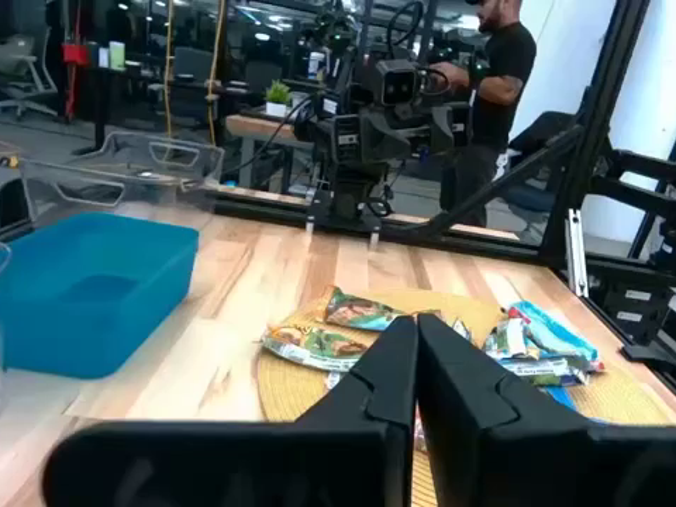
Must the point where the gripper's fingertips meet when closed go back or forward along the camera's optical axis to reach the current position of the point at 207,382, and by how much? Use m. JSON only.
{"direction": "forward", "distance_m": 0.261}

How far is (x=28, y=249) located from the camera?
41.5 cm

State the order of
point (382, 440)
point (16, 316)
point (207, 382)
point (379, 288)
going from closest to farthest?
1. point (382, 440)
2. point (16, 316)
3. point (207, 382)
4. point (379, 288)

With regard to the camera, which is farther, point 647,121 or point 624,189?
point 647,121

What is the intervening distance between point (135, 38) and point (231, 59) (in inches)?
27.04

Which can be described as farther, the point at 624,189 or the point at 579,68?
the point at 579,68

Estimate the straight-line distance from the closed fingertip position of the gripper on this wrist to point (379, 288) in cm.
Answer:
47.6

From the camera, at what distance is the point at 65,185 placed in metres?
0.60

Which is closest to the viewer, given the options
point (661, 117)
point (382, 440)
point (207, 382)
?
point (382, 440)

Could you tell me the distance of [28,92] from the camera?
378.9 cm

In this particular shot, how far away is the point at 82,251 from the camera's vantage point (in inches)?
19.07

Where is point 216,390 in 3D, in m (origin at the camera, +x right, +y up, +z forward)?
(-0.093, -0.107, 0.361)

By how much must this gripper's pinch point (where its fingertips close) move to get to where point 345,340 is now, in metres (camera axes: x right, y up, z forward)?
(-0.011, -0.059, 0.310)

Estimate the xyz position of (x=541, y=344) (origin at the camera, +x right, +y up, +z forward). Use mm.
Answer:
(196, -87, 422)

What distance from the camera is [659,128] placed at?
2.71m

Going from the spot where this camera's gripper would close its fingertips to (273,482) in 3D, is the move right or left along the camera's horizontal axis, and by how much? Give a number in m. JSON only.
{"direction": "left", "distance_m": 0.024}

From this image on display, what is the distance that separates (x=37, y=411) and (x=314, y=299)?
277mm

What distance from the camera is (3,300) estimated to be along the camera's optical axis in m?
0.32

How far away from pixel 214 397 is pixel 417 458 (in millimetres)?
158

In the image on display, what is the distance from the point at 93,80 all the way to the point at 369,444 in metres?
4.21

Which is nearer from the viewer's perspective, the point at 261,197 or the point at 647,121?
the point at 261,197

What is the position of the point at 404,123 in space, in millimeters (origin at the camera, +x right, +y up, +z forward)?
(86, 165, 575)

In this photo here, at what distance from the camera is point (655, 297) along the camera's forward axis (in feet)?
2.50

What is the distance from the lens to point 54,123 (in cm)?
384.5

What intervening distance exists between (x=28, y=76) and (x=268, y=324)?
427.1 centimetres

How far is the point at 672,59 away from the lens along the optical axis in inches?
103.38

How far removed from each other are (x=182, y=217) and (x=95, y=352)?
340mm
